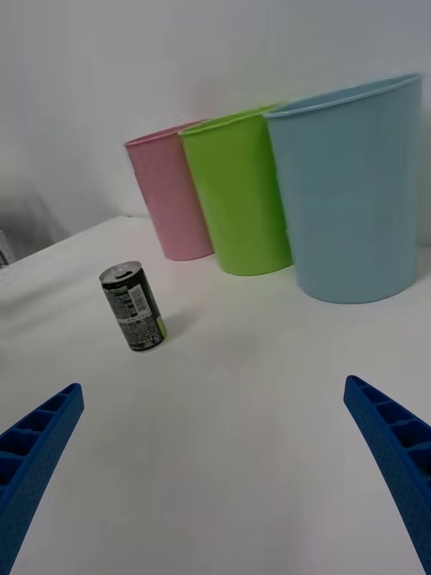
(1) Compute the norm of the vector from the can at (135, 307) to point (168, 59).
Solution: approximately 0.523m
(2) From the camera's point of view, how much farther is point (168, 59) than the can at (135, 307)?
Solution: approximately 0.252m
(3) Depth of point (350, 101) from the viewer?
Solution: approximately 0.307m
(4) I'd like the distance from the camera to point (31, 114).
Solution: approximately 1.209m
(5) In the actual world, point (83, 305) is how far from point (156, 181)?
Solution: approximately 0.247m
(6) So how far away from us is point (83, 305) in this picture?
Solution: approximately 0.610m
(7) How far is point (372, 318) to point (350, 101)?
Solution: approximately 0.220m
